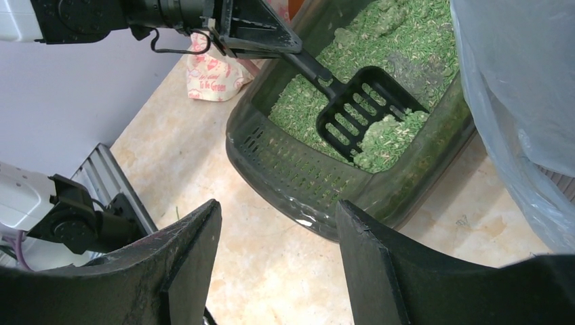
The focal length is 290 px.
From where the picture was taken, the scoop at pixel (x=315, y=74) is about 32.0 cm away.
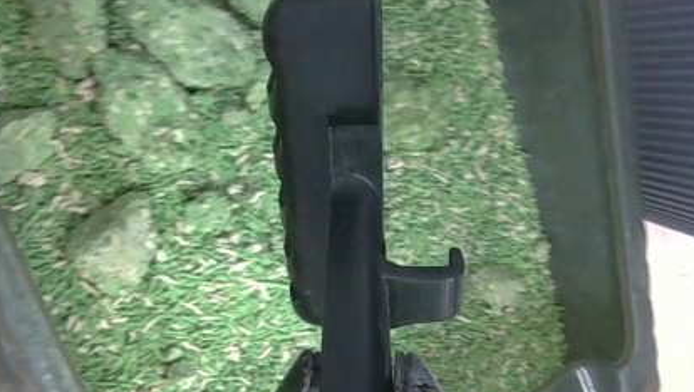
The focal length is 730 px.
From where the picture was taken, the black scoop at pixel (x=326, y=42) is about 14.8 cm away.
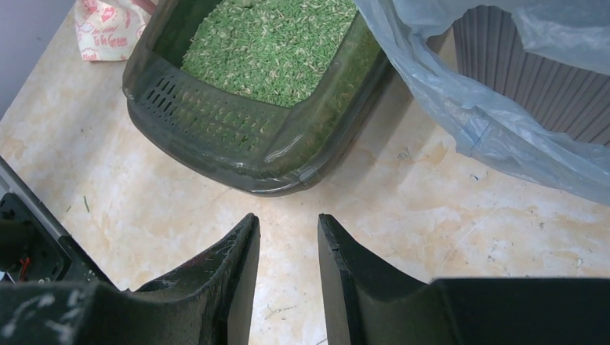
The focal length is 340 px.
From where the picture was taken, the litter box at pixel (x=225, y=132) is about 27.6 cm away.
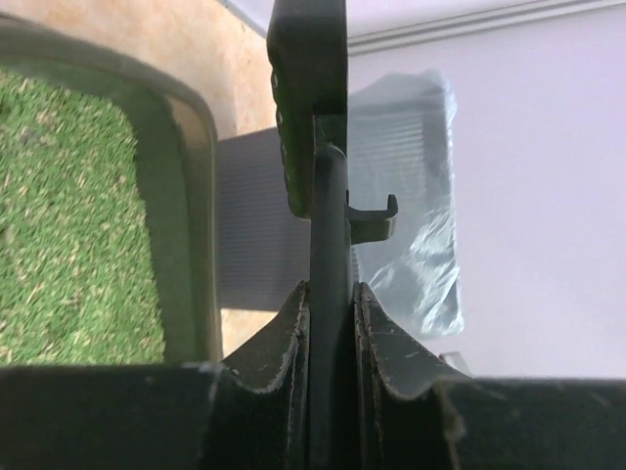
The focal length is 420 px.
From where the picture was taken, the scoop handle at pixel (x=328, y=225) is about 13.0 cm away.
